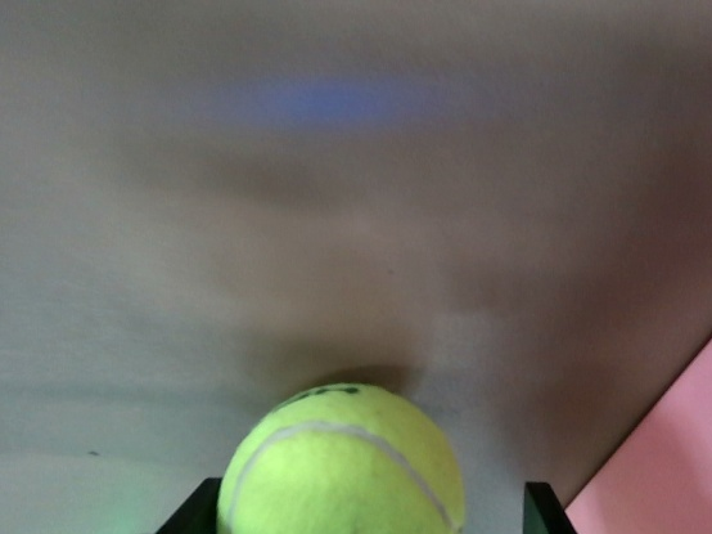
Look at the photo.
How far off are the gripper fingertips from the tennis ball at [342, 499]?
Options: 2.0 inches | 2.9 inches | 1.4 inches | 1.0 inches
Answer: 2.0 inches
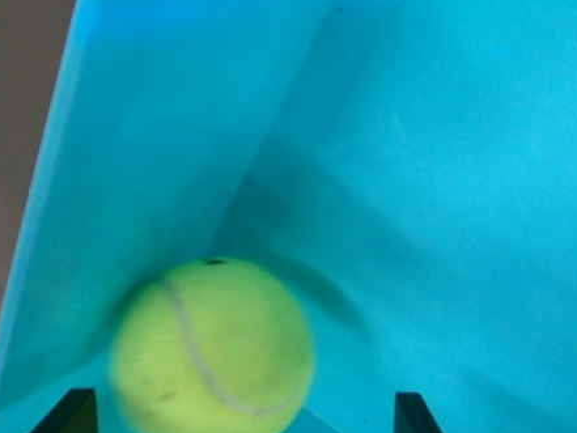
How far off are the gripper fingertips from the tennis ball at [211, 357]?
Options: 2.1 inches | 0.6 inches | 1.1 inches
Answer: 1.1 inches
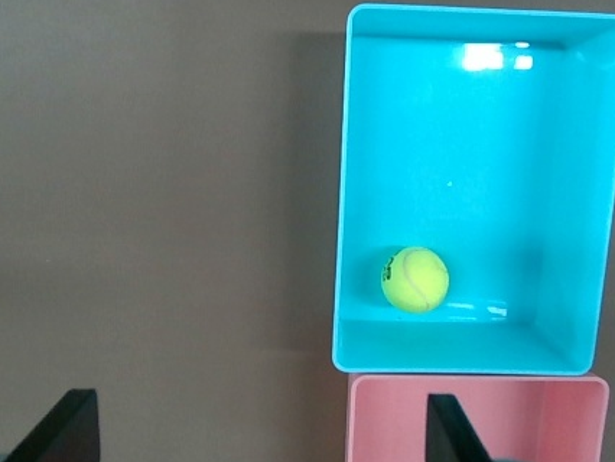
How far off are the gripper fingertips from the ball at [417, 277]?
Options: 10.1 inches | 14.9 inches
Answer: 14.9 inches
